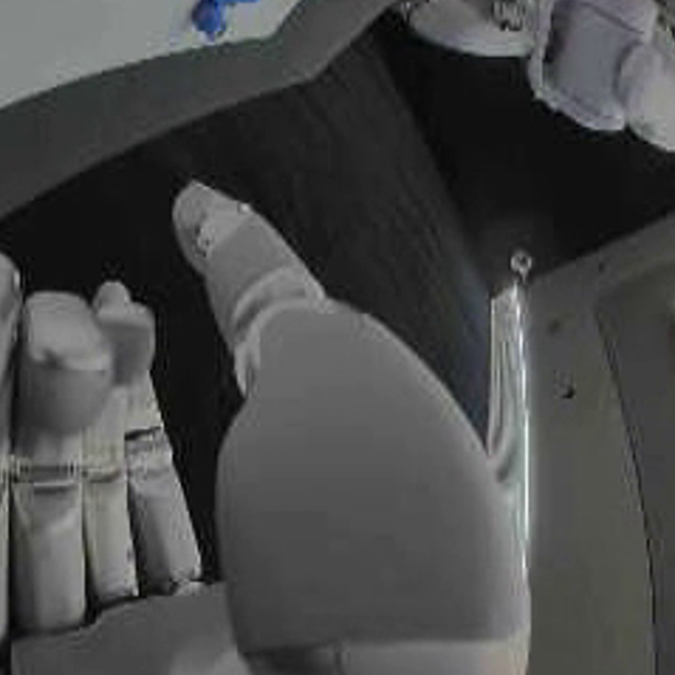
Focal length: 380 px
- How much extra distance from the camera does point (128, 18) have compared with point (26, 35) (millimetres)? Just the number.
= 53
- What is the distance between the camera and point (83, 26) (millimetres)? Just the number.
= 137
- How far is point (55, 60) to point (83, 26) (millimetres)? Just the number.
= 21
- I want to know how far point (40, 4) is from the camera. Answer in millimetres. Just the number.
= 103
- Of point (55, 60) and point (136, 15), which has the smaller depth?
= point (55, 60)
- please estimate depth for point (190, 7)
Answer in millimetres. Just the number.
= 202
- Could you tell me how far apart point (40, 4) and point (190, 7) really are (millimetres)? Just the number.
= 117
